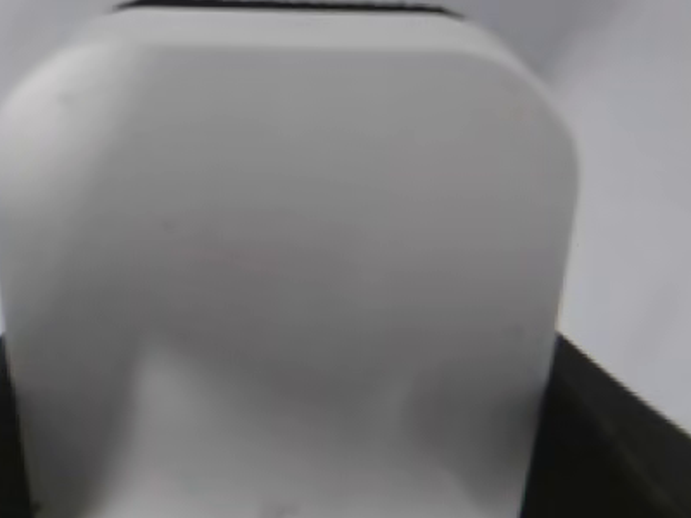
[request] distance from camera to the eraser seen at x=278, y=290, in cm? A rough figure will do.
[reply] Looks like 9 cm.
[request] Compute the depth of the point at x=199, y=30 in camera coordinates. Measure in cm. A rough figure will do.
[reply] About 8 cm from the camera.
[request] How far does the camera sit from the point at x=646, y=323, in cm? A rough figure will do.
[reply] I'd say 22 cm.
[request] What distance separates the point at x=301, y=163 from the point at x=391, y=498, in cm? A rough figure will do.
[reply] Best guess: 4 cm.
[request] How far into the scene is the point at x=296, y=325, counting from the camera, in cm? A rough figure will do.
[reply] Its depth is about 9 cm.
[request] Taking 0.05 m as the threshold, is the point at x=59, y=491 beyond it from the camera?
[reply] yes
